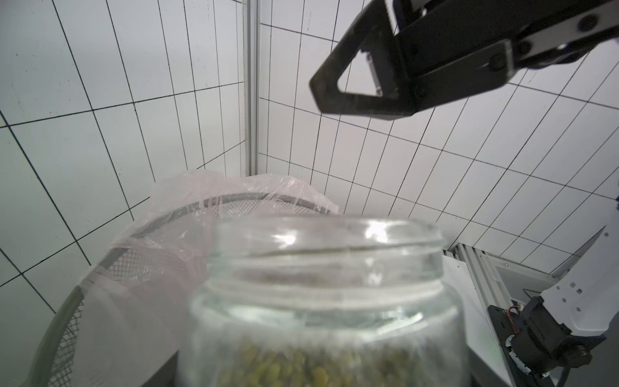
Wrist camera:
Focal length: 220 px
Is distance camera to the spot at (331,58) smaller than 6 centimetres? No.
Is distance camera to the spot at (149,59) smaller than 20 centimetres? No.
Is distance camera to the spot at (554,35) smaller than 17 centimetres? Yes.
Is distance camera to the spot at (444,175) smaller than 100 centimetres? Yes.
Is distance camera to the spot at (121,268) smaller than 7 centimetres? No.
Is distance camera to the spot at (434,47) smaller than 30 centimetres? Yes.
